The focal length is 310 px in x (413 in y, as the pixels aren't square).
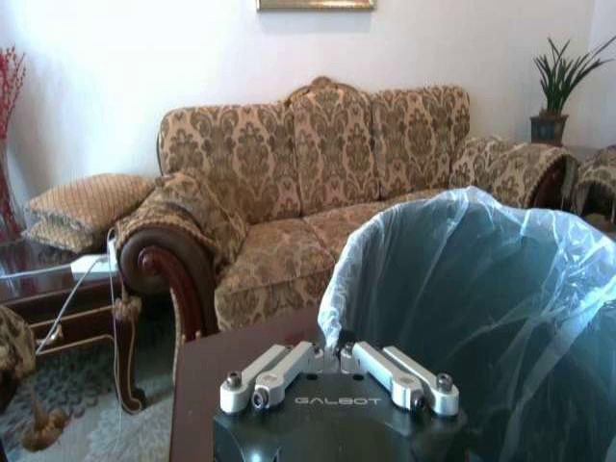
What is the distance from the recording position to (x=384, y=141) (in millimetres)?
2059

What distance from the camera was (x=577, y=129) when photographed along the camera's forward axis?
9.539 feet

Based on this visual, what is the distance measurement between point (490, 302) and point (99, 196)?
171.4 centimetres

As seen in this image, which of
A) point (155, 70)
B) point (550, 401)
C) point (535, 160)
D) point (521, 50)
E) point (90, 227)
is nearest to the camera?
point (550, 401)

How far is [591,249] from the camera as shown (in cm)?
21.7

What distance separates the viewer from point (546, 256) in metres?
0.24

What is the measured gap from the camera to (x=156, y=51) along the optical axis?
186.2cm

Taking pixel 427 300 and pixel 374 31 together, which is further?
pixel 374 31

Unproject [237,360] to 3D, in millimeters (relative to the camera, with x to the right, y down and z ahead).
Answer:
(-186, 246, 792)

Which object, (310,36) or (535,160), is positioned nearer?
(535,160)

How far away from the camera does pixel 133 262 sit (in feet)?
3.86

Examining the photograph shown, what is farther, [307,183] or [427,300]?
[307,183]

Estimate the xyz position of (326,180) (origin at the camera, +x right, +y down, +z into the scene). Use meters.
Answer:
(0.101, -0.240, 1.962)

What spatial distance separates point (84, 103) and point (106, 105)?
11.1 centimetres

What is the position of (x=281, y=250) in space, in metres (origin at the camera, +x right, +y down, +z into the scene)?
(-0.135, 0.067, 1.448)

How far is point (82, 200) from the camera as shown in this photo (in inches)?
57.71

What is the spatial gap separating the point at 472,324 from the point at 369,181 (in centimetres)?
181.3

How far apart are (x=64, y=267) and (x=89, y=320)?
0.759 ft

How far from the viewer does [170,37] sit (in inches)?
73.64

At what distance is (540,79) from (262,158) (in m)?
2.59

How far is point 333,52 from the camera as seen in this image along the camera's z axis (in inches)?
85.79

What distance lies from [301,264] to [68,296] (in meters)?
0.91

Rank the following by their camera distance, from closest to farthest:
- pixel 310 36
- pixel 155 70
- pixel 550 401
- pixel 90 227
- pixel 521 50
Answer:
pixel 550 401
pixel 90 227
pixel 155 70
pixel 310 36
pixel 521 50
